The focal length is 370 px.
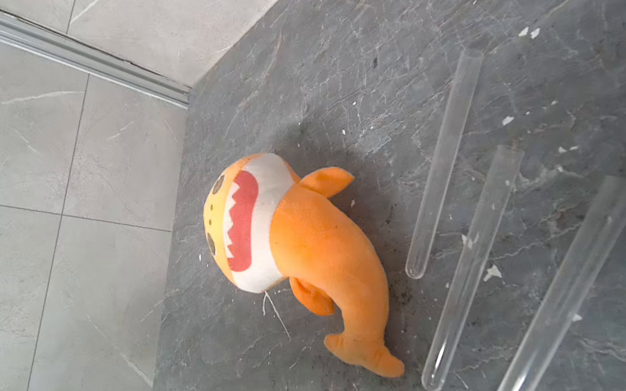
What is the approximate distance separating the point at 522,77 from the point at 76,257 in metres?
0.711

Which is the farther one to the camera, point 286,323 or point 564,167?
point 286,323

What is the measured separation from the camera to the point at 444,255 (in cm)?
25.1

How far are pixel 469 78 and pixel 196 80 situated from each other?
2.125ft

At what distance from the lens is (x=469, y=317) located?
0.230 m

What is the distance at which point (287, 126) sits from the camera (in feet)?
1.453

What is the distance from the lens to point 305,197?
0.296m

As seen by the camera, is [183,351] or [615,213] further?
[183,351]

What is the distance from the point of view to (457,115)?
0.260 metres

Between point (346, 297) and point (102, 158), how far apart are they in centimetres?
62.2

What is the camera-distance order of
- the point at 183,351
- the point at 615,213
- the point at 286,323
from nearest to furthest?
the point at 615,213
the point at 286,323
the point at 183,351

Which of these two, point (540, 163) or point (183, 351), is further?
point (183, 351)

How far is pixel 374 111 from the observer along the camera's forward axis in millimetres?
327

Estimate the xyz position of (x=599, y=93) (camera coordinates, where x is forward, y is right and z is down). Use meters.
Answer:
(0.198, 0.151, -0.050)

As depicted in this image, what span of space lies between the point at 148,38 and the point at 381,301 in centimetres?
61.9

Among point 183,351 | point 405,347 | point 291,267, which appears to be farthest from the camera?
point 183,351

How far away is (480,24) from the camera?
260 mm

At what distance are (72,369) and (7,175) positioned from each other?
32.1 cm

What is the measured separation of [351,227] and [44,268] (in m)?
0.597

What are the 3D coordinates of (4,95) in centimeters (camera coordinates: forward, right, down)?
(62.7, -52.3, -15.7)

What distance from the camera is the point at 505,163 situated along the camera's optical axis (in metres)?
0.230

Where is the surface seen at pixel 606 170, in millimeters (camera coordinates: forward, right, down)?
(190, 150, -12)

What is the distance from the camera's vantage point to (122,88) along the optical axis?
74.2 cm
